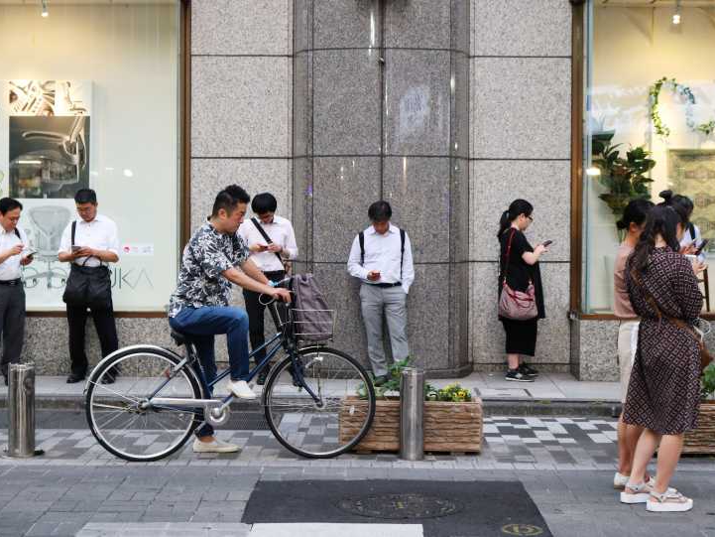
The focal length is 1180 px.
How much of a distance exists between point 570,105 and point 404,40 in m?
1.91

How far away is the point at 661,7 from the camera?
1235cm

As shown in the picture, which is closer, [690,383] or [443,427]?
[690,383]

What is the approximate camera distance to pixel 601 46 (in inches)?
484

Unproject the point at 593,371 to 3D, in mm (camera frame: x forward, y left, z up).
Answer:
(11664, -2327, -1017)

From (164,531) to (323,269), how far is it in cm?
562

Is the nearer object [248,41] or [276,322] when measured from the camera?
[276,322]

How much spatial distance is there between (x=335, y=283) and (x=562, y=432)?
3.06 meters

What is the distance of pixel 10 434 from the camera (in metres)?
8.40

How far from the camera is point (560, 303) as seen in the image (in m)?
12.2

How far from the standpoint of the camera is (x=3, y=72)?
1246 cm

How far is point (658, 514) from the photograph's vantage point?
683 cm

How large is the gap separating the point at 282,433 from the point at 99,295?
368cm

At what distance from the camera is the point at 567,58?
1216 cm

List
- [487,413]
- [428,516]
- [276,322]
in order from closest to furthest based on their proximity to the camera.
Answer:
[428,516] < [276,322] < [487,413]

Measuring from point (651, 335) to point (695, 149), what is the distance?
234 inches

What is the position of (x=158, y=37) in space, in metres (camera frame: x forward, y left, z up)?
(12.51, 2.11, 2.45)

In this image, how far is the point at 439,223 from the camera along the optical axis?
11678mm

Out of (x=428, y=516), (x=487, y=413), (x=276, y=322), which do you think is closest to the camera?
(x=428, y=516)

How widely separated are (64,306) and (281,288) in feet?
15.1

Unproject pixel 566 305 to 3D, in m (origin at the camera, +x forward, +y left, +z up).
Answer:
(12.16, -2.15, -0.38)

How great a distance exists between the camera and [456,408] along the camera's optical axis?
27.9ft
